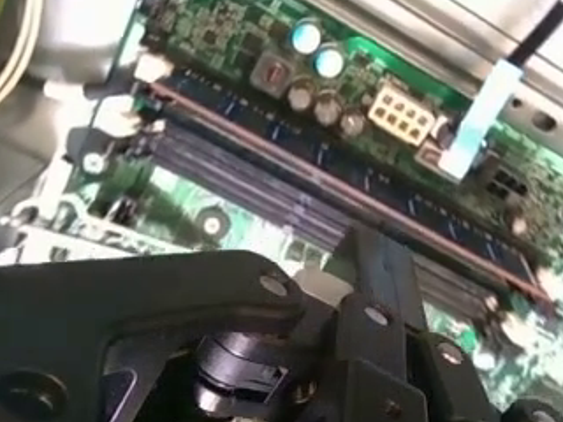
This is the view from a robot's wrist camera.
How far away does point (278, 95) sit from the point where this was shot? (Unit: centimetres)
The depth is 21.9 cm.

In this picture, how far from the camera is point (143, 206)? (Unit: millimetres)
I'd say 247 mm.

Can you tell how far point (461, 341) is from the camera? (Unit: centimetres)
Roughly 25.5 cm from the viewpoint.

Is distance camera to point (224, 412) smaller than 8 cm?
Nope

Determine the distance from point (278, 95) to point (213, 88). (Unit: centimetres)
Around 2.0 cm.

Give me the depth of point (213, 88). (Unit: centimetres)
I'd estimate 21.5 cm.

